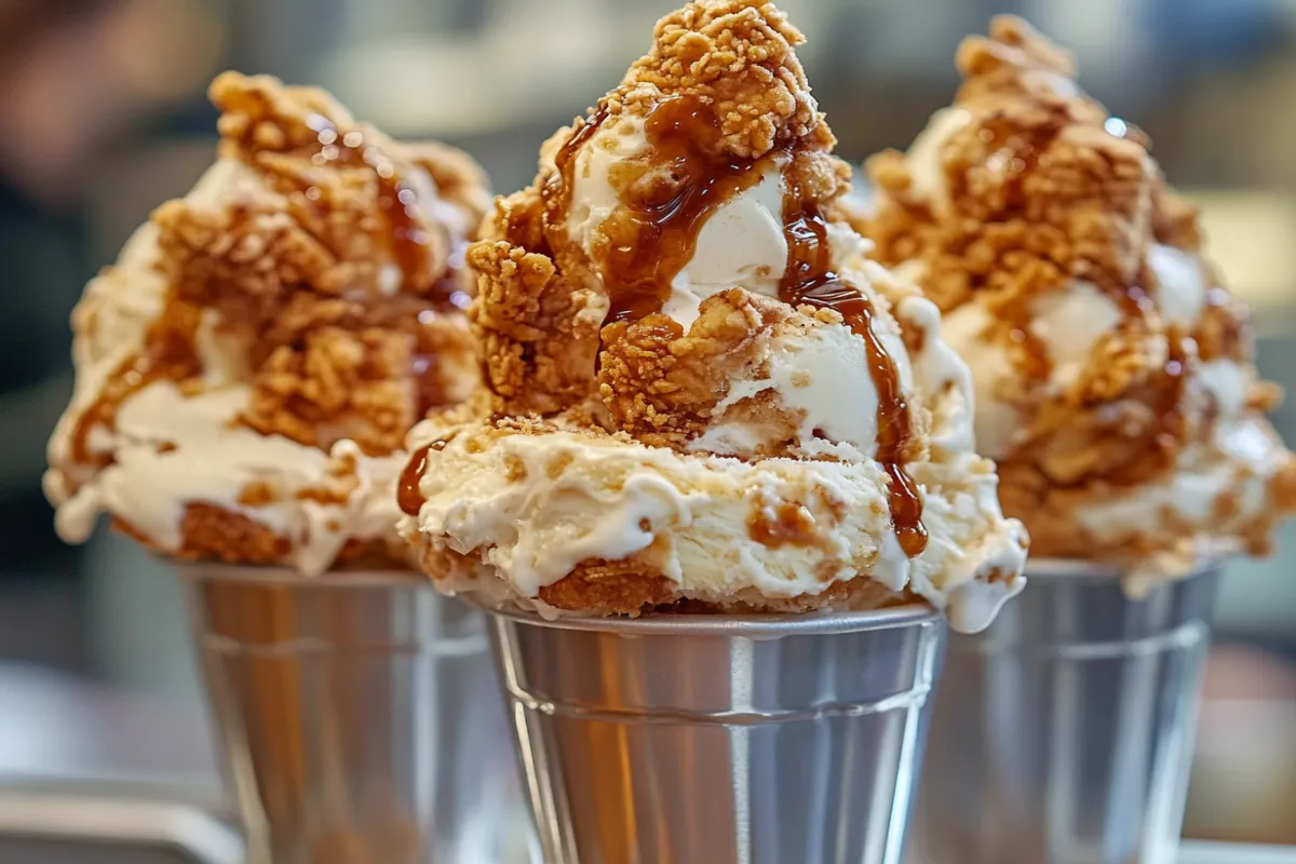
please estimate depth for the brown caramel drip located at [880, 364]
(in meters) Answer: 0.366 m
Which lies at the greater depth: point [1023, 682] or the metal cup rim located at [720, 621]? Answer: point [1023, 682]
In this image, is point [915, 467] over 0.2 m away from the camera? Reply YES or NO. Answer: YES
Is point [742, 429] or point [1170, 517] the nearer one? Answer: point [742, 429]
